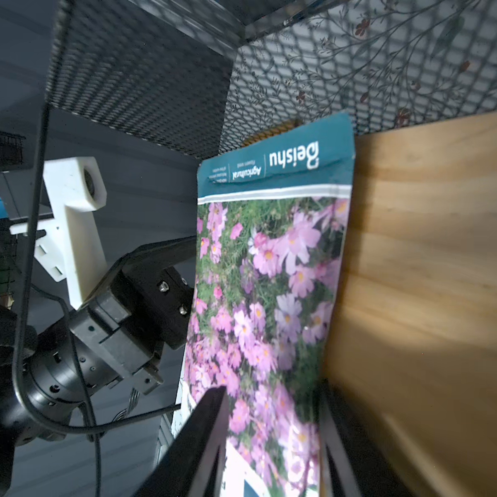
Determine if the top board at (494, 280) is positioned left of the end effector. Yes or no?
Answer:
No
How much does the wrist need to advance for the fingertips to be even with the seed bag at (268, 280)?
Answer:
The seed bag at (268, 280) is 2.4 centimeters ahead.
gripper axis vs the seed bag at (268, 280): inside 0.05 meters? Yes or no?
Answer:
Yes
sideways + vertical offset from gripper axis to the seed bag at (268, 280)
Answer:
Go 0.4 centimeters left and 3.0 centimeters up.
